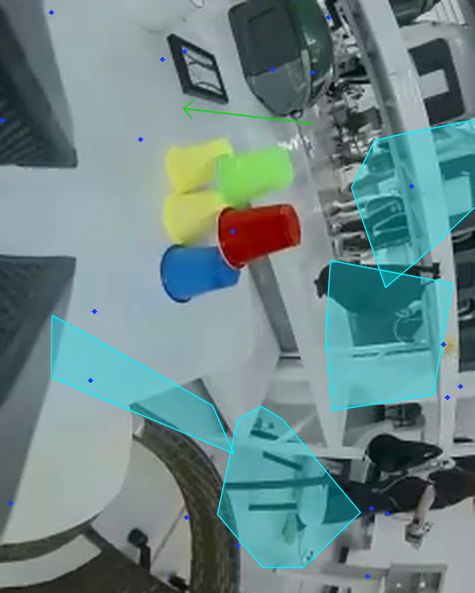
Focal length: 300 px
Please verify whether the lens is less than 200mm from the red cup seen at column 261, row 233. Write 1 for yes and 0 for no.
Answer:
0
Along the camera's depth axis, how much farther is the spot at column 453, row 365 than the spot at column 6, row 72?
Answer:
747mm
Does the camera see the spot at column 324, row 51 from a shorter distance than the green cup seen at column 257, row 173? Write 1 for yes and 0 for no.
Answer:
0
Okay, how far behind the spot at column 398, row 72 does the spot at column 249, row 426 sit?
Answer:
1018mm
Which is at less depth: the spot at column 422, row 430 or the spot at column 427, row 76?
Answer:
The spot at column 427, row 76
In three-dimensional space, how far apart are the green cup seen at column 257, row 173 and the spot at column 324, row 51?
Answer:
561mm
